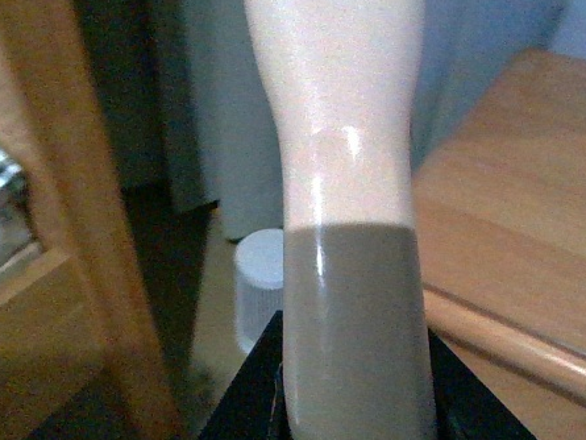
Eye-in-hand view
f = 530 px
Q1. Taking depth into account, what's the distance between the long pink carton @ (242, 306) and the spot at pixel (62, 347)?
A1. I don't see the long pink carton anywhere in the frame.

Q2. Please tell me the depth of the two-tone handle @ (340, 156) as seen from the camera.
A2. Somewhere near 0.088 meters.

Q3. How far back from the lens is the spot at pixel (511, 156)?
A3. I'd say 0.435 meters.

